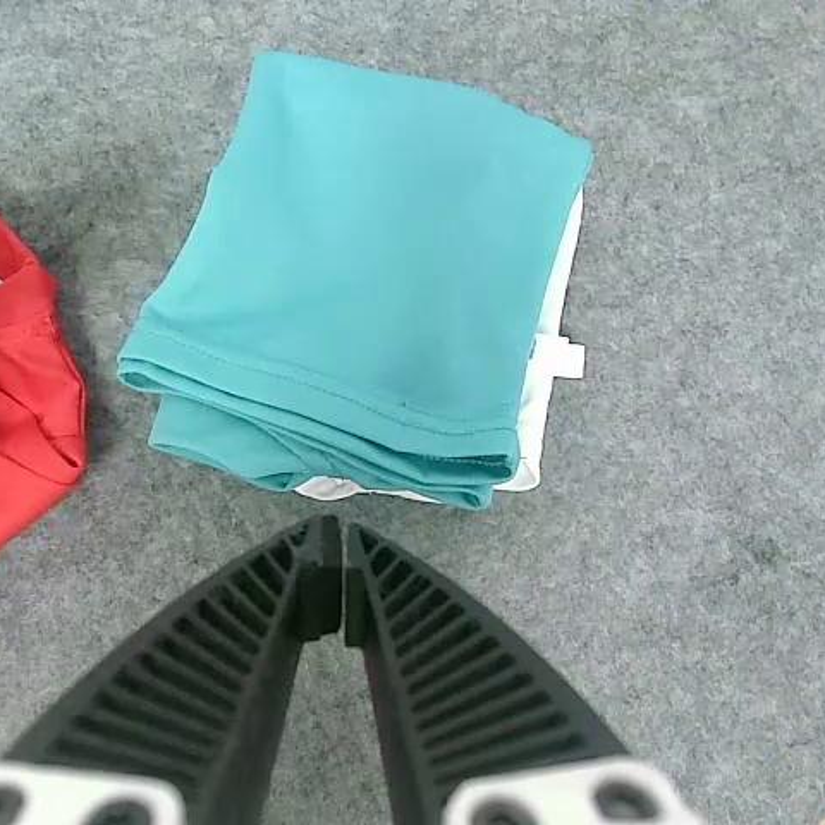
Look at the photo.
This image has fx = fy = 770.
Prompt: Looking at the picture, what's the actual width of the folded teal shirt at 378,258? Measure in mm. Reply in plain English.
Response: The estimated width of the folded teal shirt at 378,258 is 159 mm.

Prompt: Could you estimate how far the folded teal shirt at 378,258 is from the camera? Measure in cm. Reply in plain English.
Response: Measured from the camera, the folded teal shirt at 378,258 is 29.6 cm away.

